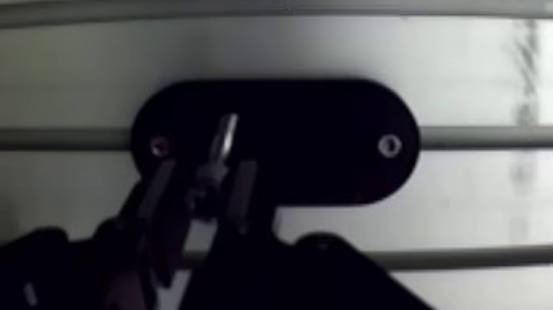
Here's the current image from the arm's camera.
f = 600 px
Distance of the surface at (216, 28) from the lens? No need to be exact.
Answer:
approx. 8 inches
Distance of the surface at (71, 135) relative to the surface at (256, 64)? No need to be exact.
Answer:
approx. 3 inches
Camera distance of the surface at (256, 64)? No need to be exact.
Answer:
approx. 8 inches
Say the depth of the surface at (517, 218). No need to be exact.
Answer:
approx. 9 inches
Depth estimate for the surface at (71, 135), please. No need to be exact.
Answer:
approx. 9 inches
Measure the surface at (547, 8) to the surface at (154, 75), straight line. No need to be exact.
Answer:
approx. 6 inches
